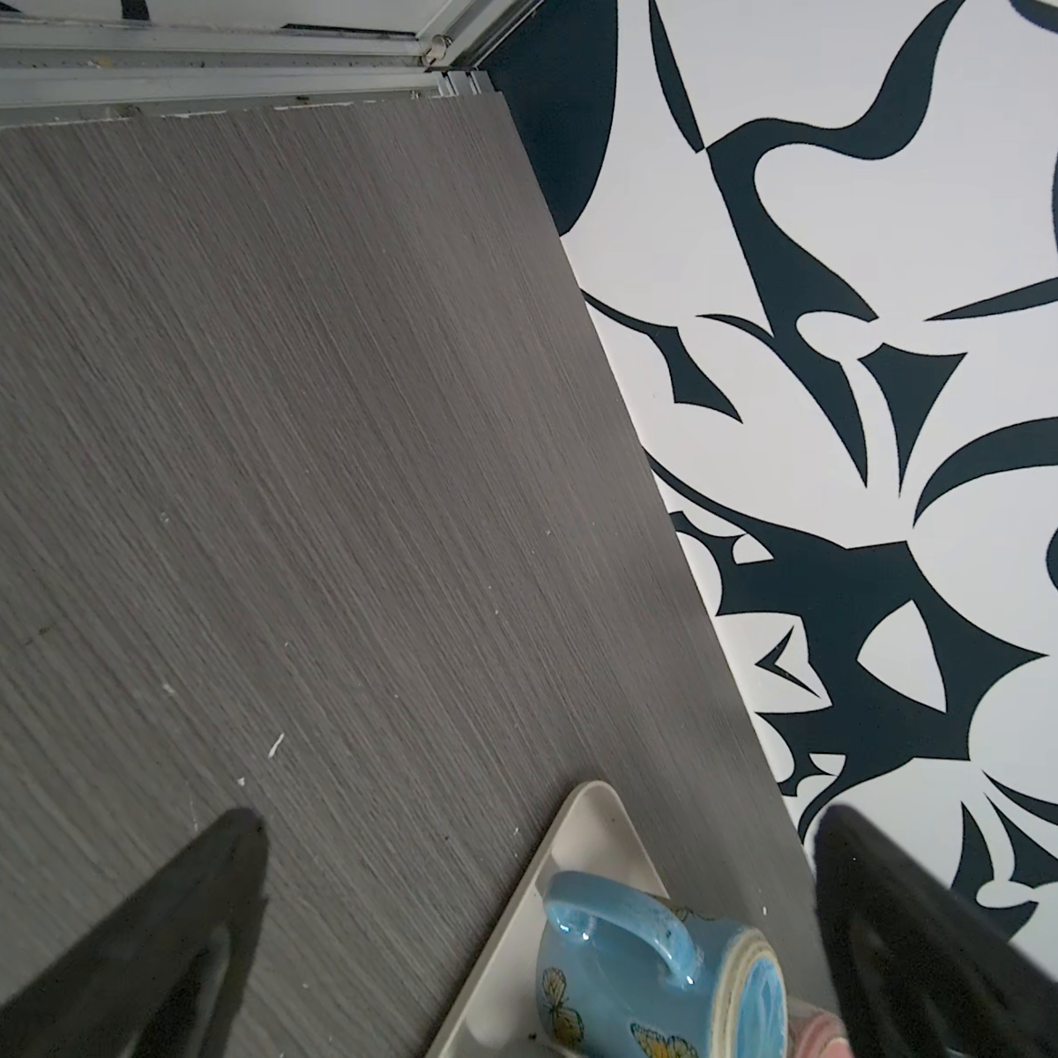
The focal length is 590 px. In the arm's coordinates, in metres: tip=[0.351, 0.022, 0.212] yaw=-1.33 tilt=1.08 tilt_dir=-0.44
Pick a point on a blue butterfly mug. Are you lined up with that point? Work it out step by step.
Blue butterfly mug: pixel (655, 982)
Going straight down, the gripper lands at: (128, 764)
Gap right in the picture ≈ 0.222 m
Gap up in the picture ≈ -0.106 m
Picture right, in the arm's axes = (cos(yaw), sin(yaw)) = (cos(-1.33), sin(-1.33)) = (0.238, -0.971)
Picture up, in the arm's axes = (-sin(yaw), cos(yaw)) = (0.971, 0.238)
Move = gap right · picture right + gap up · picture up = 0.222 · (0.238, -0.971) + (-0.106) · (0.971, 0.238) = (-0.050, -0.241) m
Target = tip + move = (0.351, 0.022) + (-0.050, -0.241) = (0.301, -0.219) m
Length of the move = √((-0.050)² + (-0.241)²) = 0.246 m
Lined up (within 0.02 m)? 0.246 ≥ 0.02, so no
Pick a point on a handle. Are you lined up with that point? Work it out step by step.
Handle: pixel (584, 897)
Going straight down, the gripper lands at: (128, 764)
Gap right in the picture ≈ 0.208 m
Gap up in the picture ≈ -0.074 m
Picture right, in the arm's axes = (cos(yaw), sin(yaw)) = (cos(-1.33), sin(-1.33)) = (0.238, -0.971)
Picture up, in the arm's axes = (-sin(yaw), cos(yaw)) = (0.971, 0.238)
Move = gap right · picture right + gap up · picture up = 0.208 · (0.238, -0.971) + (-0.074) · (0.971, 0.238) = (-0.022, -0.220) m
Target = tip + move = (0.351, 0.022) + (-0.022, -0.220) = (0.329, -0.198) m
Length of the move = √((-0.022)² + (-0.220)²) = 0.221 m
Lined up (within 0.02 m)? 0.221 ≥ 0.02, so no
